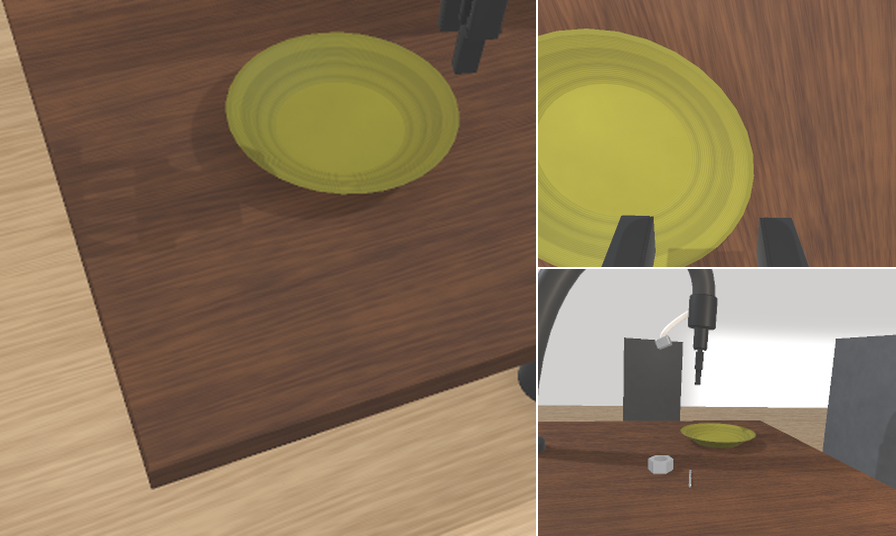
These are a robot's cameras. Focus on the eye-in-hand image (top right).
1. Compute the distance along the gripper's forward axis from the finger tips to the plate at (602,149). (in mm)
129 millimeters
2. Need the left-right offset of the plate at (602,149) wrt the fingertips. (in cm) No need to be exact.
7 centimeters to the left
